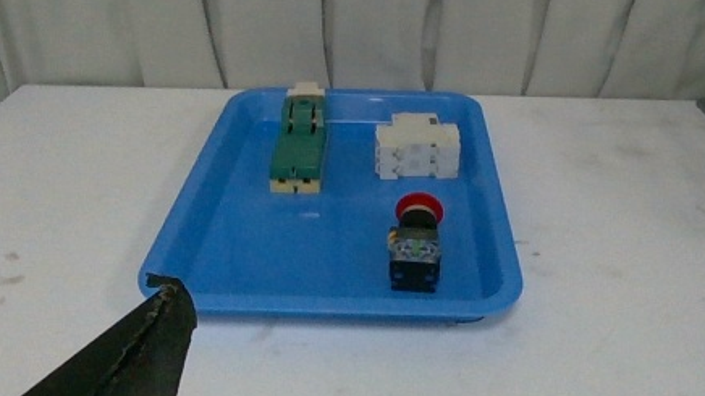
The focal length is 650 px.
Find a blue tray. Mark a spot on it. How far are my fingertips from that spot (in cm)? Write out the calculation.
Where the fingertips would meet: at (441, 292), depth ≈ 10.2 cm
Blue tray: at (241, 246), depth ≈ 51.4 cm
Forward = object depth − fingertip depth = 51.4 − 10.2 = 41.2 cm
Right of the fingertips ≈ -12.3 cm
Down from the fingertips ≈ 5.0 cm
Straight-line distance = √(forward² + right² + down²) = √(41.2² + (-12.3)² + 5.0²) = 43.3 cm
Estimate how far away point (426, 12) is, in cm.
69.2
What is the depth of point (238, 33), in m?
0.706
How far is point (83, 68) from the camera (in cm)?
73.7
